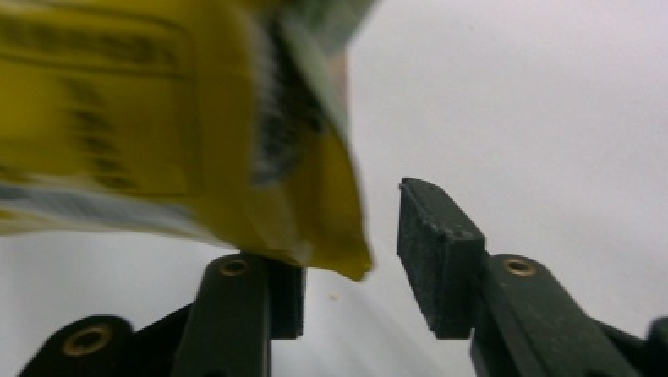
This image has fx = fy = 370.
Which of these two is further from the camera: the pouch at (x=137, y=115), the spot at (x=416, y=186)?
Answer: the spot at (x=416, y=186)
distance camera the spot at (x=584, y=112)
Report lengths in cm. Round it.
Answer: 19cm
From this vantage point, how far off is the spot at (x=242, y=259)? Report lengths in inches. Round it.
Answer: 3in
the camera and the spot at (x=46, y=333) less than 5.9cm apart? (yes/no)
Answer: no
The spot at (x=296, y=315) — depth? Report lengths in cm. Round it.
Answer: 8cm
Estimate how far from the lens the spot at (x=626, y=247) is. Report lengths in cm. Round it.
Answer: 14cm
